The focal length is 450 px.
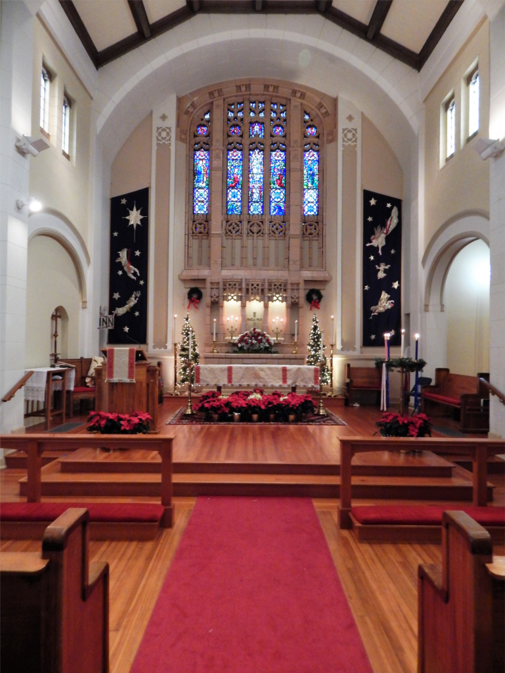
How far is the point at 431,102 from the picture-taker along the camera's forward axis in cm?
932

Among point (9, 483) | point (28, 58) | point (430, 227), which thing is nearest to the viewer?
point (9, 483)

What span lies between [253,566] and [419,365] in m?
3.73

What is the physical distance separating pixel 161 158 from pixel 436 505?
34.4 ft

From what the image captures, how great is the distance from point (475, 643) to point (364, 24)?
11629 mm

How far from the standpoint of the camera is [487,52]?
700 cm

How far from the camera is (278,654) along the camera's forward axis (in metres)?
2.25

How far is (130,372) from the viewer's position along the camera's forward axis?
621 centimetres

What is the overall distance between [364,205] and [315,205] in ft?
4.46

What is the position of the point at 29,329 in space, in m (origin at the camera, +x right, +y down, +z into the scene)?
(-3.78, -0.12, 7.65)

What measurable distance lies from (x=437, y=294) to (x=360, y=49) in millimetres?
5946

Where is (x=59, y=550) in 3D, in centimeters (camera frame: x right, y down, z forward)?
(-64, 71, 149)

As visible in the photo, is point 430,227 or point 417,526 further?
point 430,227

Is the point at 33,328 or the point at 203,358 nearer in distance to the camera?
the point at 33,328

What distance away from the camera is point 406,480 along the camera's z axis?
188 inches

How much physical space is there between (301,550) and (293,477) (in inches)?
60.2

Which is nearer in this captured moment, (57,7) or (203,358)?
(57,7)

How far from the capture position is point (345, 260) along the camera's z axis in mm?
11625

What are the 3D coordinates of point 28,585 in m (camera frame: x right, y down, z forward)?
(-0.72, 0.80, 1.45)

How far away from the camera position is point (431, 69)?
29.9 feet

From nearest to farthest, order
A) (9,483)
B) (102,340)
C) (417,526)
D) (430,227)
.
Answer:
1. (417,526)
2. (9,483)
3. (430,227)
4. (102,340)

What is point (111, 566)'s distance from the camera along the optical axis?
3.23 m

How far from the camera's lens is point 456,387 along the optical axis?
853cm
